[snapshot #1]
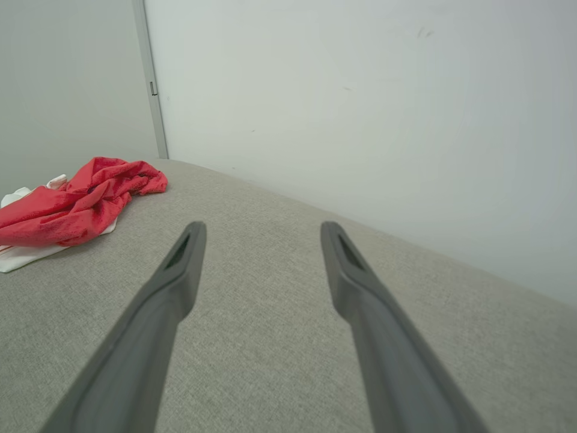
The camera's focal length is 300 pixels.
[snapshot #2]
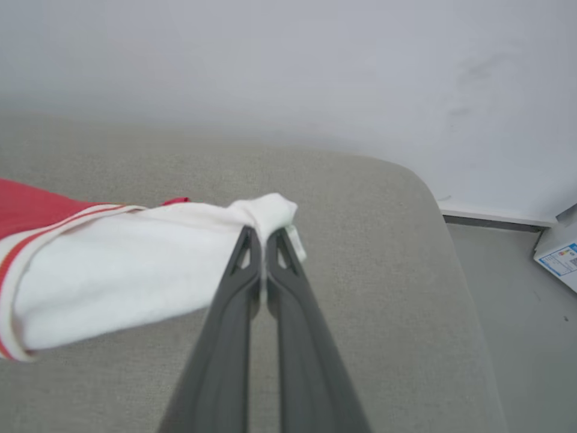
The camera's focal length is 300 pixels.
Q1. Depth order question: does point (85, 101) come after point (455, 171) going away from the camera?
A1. No.

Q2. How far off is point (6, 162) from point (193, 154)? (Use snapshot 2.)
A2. Approx. 24.4 centimeters.

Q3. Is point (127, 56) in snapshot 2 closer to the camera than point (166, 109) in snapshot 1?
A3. Yes.

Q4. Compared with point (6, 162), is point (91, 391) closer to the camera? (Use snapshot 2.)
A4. Yes.

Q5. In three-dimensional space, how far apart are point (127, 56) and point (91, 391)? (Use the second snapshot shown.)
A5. Approx. 52.0 centimeters.

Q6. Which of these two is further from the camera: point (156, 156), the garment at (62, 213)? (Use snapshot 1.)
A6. Point (156, 156).

